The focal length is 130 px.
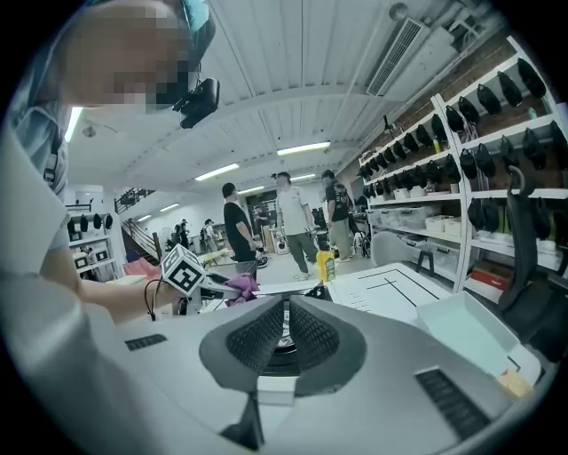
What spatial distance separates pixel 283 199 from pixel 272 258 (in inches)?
86.16

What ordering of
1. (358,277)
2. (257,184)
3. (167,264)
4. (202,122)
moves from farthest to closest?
(257,184) > (202,122) > (358,277) > (167,264)

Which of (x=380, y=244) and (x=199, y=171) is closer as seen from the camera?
(x=380, y=244)

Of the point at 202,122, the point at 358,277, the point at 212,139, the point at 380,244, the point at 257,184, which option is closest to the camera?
the point at 358,277

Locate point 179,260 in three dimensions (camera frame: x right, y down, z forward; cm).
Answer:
(-21.2, 6.1, 21.6)

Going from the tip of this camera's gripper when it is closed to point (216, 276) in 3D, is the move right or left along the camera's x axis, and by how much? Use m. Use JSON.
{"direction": "left", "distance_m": 0.193}

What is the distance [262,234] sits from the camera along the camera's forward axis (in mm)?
4208

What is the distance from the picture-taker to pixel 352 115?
7.254 feet

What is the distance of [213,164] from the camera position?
3.316m

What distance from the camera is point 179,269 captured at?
0.216m

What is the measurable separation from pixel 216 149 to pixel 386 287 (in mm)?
3691

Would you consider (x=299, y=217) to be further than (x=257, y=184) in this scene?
No

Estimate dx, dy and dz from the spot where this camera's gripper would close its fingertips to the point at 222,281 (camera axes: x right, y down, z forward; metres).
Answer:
(-0.179, 0.094, 0.237)

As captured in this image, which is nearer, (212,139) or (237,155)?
(212,139)

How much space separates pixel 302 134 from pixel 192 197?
4.028 meters

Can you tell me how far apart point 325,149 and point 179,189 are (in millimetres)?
4635

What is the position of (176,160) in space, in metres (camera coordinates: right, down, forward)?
(-2.650, -1.645, 2.406)

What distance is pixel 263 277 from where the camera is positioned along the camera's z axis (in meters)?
2.533

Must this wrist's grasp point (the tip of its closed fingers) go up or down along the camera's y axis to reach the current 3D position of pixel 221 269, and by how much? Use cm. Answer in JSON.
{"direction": "down", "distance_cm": 37.8}

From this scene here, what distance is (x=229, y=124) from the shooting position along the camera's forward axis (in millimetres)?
1973

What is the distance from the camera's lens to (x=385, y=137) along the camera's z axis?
7.309ft

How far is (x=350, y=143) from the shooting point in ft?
11.208

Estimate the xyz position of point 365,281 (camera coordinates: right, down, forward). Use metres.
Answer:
(0.287, 0.191, 0.437)

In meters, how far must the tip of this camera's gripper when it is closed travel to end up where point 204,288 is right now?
0.247

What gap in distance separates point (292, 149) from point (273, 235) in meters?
2.482

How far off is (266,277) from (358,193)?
10.918ft

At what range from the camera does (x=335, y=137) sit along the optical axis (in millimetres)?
3159
